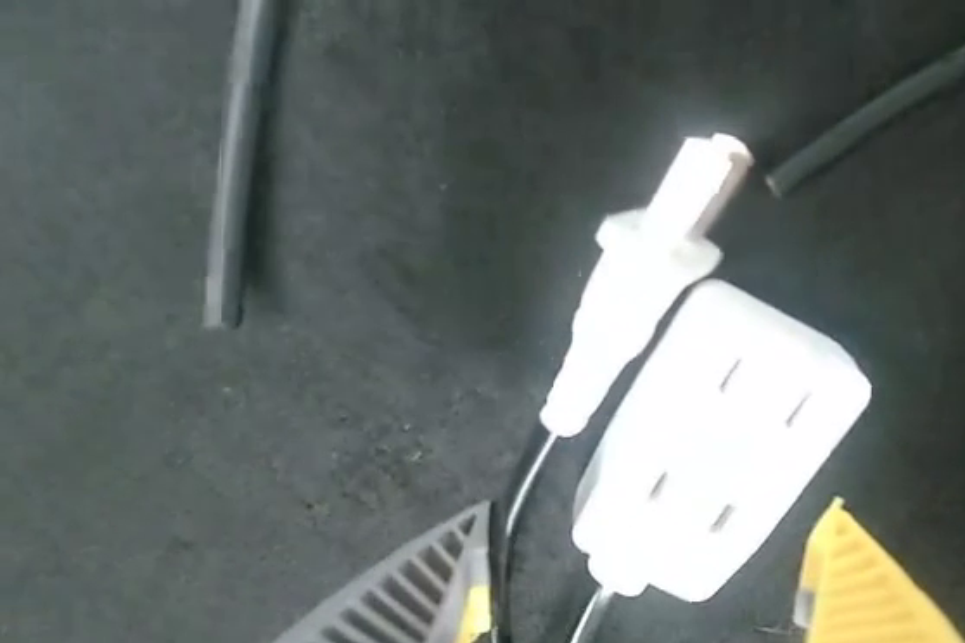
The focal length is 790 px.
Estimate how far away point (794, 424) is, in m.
0.116
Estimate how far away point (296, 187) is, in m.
0.124
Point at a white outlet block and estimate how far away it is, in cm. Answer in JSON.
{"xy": [716, 439], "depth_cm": 11.9}
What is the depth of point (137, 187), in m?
0.125
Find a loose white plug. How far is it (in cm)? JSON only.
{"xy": [632, 305], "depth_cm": 11.9}
